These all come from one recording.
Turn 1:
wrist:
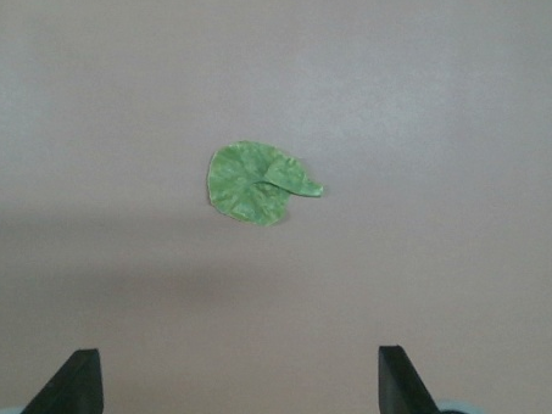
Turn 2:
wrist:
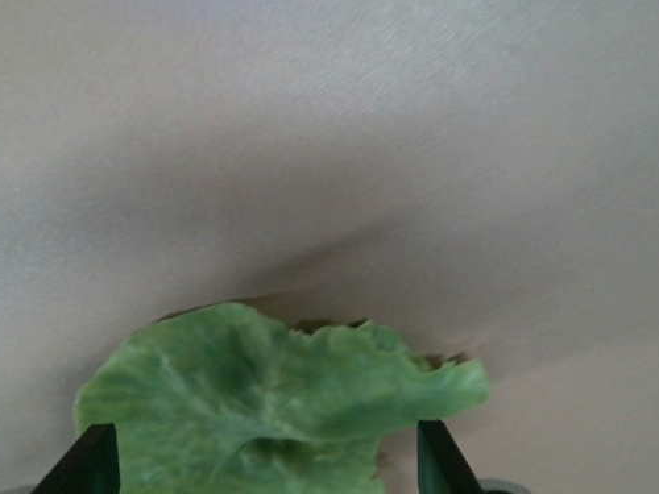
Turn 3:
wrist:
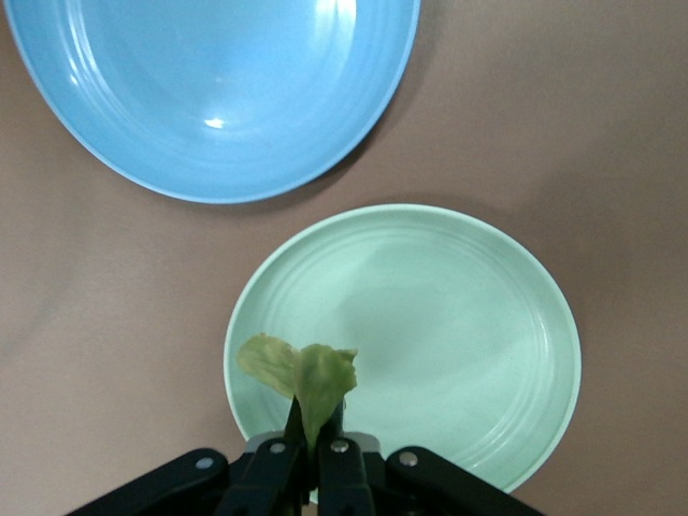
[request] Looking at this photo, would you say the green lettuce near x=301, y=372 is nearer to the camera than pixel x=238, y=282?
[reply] yes
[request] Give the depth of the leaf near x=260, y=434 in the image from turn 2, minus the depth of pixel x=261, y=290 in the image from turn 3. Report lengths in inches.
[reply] -1.7 inches
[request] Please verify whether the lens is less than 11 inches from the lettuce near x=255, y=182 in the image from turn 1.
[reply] no
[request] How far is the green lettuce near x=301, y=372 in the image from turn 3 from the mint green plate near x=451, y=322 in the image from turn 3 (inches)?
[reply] 4.8 inches
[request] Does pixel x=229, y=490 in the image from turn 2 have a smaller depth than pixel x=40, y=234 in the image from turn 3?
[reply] yes
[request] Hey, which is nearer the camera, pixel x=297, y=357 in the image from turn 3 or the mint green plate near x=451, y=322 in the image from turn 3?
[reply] pixel x=297, y=357 in the image from turn 3
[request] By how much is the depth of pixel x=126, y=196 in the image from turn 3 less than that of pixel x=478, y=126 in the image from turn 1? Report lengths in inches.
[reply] 13.9 inches
